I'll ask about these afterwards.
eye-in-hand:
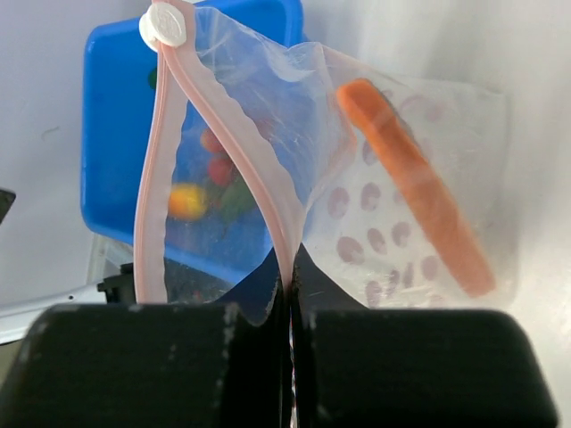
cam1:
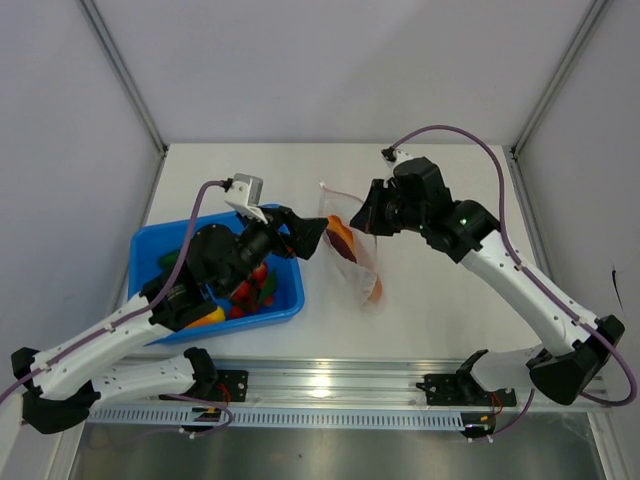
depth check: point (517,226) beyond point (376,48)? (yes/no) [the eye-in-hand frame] no
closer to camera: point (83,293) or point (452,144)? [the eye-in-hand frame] point (452,144)
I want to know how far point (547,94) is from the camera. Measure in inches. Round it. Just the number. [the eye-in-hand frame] 13
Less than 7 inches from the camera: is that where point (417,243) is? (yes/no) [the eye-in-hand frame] no
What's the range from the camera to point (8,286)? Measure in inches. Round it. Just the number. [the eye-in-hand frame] 26
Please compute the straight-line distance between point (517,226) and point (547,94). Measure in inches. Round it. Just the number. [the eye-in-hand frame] 5
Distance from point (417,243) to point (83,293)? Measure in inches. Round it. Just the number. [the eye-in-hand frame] 20
